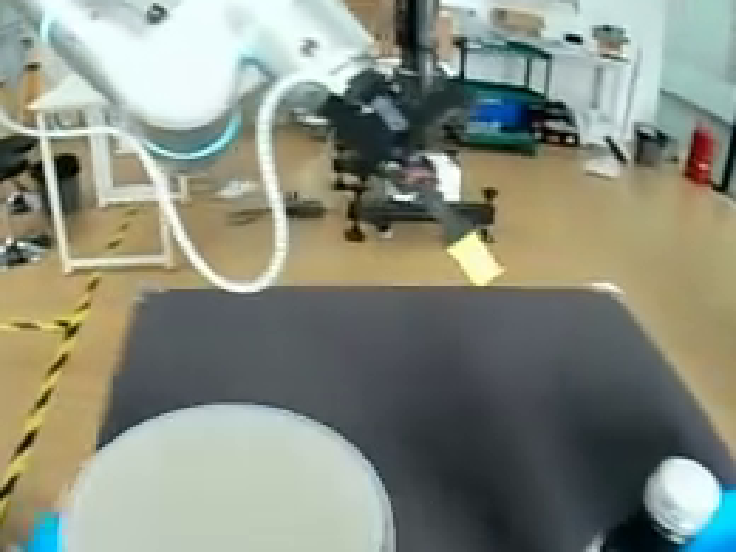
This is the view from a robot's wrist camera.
Identify whichever of the spot at column 485, row 35 and the spot at column 496, row 414 lies farther from the camera.
(a) the spot at column 496, row 414
(b) the spot at column 485, row 35
b
Distance of the spot at column 703, row 29 from the lens?
(a) 4.01 m
(b) 6.90 m
a
Can you measure the spot at column 363, row 318 to the spot at column 703, row 29?
(a) 2.34 m
(b) 3.35 m
(c) 4.79 m
(d) 6.84 m
c
Tell me how much more distant the spot at column 12, row 465 is than the spot at column 363, row 318.
(a) 0.57 m
(b) 2.25 m
(c) 0.29 m
(d) 1.13 m
a
Okay, the spot at column 106, row 493 versus the spot at column 52, row 309: which one's closer to the camera?
(a) the spot at column 106, row 493
(b) the spot at column 52, row 309
a
